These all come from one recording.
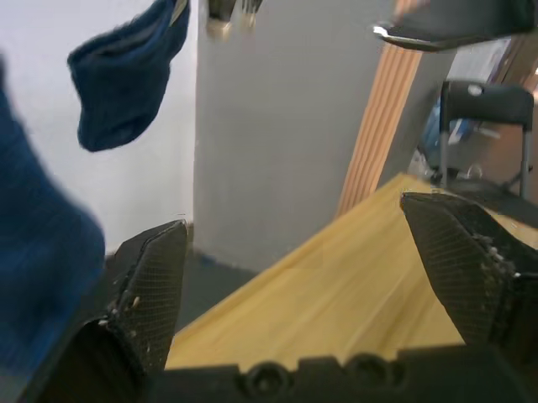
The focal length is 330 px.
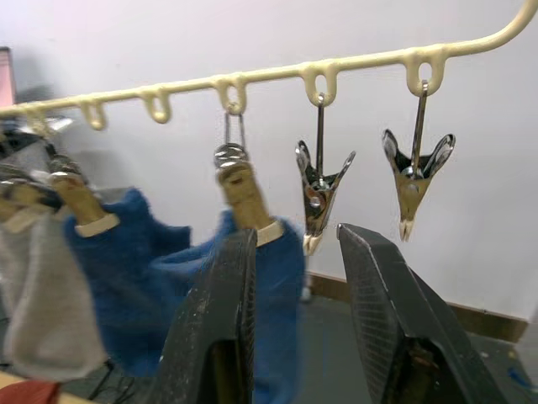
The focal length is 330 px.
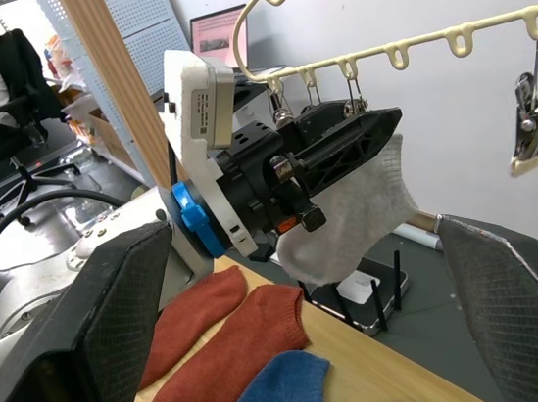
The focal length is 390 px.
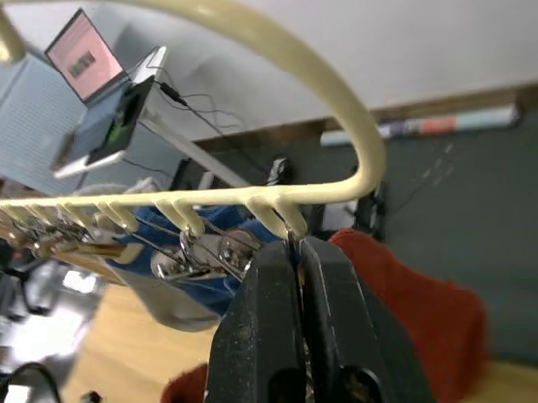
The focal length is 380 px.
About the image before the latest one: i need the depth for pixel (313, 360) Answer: roughly 36.0cm
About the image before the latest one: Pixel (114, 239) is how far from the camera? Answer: roughly 8.6cm
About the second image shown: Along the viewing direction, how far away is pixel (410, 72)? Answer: roughly 18.2cm
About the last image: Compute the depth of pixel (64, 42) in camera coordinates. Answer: roughly 123.6cm
